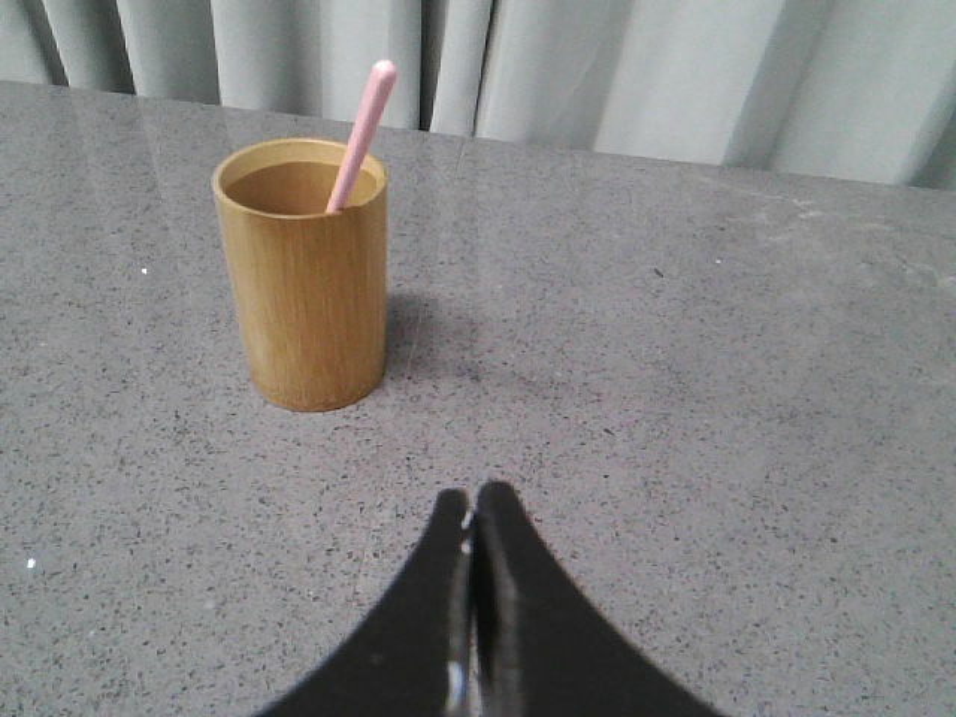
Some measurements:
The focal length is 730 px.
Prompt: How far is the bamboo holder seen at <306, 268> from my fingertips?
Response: 25.3 centimeters.

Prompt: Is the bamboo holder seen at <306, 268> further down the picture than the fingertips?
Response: No.

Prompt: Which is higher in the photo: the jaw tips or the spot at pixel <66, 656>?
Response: The jaw tips.

